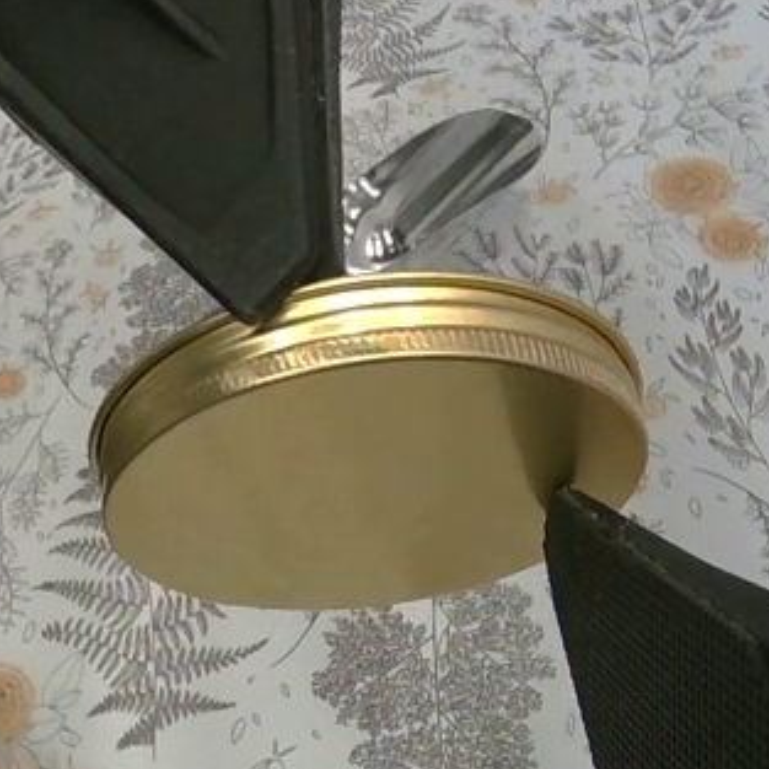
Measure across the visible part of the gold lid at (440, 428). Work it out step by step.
Real size ≈ 7.2 cm
Edge pixels: (101, 485), (639, 395)
Size in pixels = sqrt((639 - 101)^2 + (485 - 395)^2) = 545 px
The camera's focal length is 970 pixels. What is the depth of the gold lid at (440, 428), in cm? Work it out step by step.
Distance from the camera = focal length * real size / size in pixels = 970 * 7.2 / 545 = 12.8 cm
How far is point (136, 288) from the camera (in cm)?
52.6
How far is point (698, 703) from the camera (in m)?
0.095
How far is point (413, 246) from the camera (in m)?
0.451
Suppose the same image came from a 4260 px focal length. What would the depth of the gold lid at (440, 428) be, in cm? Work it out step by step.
Distance from the camera = focal length * real size / size in pixels = 4260 * 7.2 / 545 = 56.3 cm
